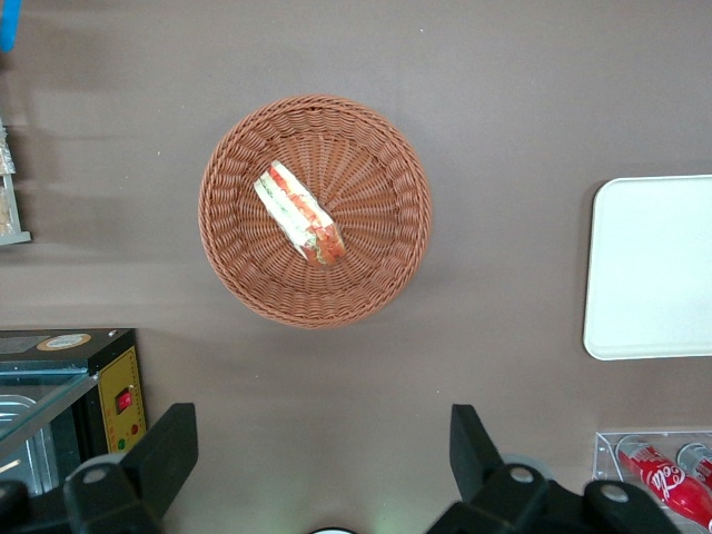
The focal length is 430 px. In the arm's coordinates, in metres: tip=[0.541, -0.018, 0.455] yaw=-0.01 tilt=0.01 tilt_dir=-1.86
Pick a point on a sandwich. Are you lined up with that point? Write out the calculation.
Sandwich: at (299, 211)
Where the gripper would land: (349, 254)
Gap right in the image ~ -0.055 m
Gap up in the image ~ 0.062 m
Image right, in the arm's axes = (cos(yaw), sin(yaw)) = (cos(-0.01), sin(-0.01)) = (1.000, -0.010)
Image up, in the arm's axes = (-sin(yaw), cos(yaw)) = (0.010, 1.000)
Move = gap right * image right + gap up * image up = -0.055 * (1.000, -0.010) + 0.062 * (0.010, 1.000) = (-0.054, 0.063) m
Target = tip + move = (0.541, -0.018) + (-0.054, 0.063) = (0.487, 0.045) m
Length of the move = sqrt((-0.054)**2 + 0.063**2) = 0.083 m
Lined up (within 0.02 m)? 0.083 >= 0.02, so no
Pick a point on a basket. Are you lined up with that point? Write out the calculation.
Basket: at (240, 268)
Where the gripper would land: (349, 254)
Gap right in the image ~ -0.146 m
Gap up in the image ~ -0.015 m
Image right, in the arm's axes = (cos(yaw), sin(yaw)) = (cos(-0.01), sin(-0.01)) = (1.000, -0.010)
Image up, in the arm's axes = (-sin(yaw), cos(yaw)) = (0.010, 1.000)
Move = gap right * image right + gap up * image up = -0.146 * (1.000, -0.010) + (-0.015) * (0.010, 1.000) = (-0.146, -0.014) m
Target = tip + move = (0.541, -0.018) + (-0.146, -0.014) = (0.395, -0.032) m
Length of the move = sqrt((-0.146)**2 + (-0.014)**2) = 0.147 m
Lined up (within 0.02 m)? 0.147 >= 0.02, so no
